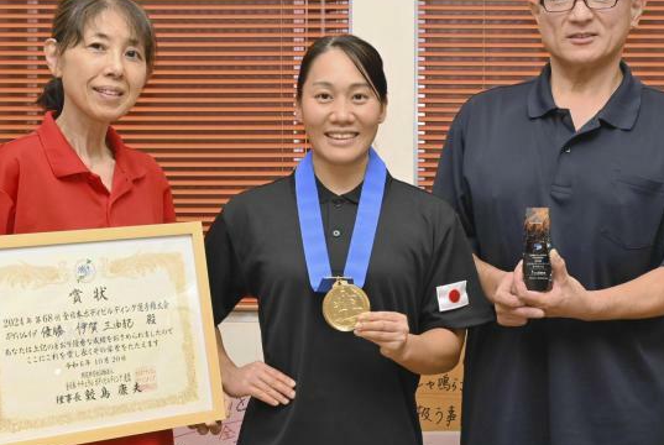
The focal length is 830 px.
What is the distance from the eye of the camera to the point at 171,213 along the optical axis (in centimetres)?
199

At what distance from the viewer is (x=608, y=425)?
72.0 inches

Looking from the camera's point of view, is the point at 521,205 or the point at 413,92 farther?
the point at 413,92

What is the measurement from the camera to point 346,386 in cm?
171

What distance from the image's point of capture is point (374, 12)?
3.12 metres

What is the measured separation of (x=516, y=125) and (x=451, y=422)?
5.14 ft

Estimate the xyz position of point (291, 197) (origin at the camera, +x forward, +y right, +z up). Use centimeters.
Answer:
(183, -9, 6)

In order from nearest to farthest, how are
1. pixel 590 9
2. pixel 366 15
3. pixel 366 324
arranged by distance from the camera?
pixel 366 324 < pixel 590 9 < pixel 366 15

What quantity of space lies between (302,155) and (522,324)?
154cm

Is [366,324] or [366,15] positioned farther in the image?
[366,15]

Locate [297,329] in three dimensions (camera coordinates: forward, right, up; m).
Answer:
(1.73, -0.07, -0.22)

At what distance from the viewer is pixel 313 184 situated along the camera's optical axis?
1.82m

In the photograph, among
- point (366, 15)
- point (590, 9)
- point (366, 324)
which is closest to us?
point (366, 324)

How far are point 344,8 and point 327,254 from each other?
1667mm

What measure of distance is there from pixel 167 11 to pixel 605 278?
2032 mm

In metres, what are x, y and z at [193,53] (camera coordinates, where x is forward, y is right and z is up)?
(3.17, -0.53, 0.65)

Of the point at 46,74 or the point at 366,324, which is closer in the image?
the point at 366,324

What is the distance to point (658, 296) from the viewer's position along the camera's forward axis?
70.3 inches

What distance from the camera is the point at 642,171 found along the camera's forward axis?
1.84 m

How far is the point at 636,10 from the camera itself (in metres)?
1.94

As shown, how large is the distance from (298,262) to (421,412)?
5.34ft

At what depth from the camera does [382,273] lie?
173cm

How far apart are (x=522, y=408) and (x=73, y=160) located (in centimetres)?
113
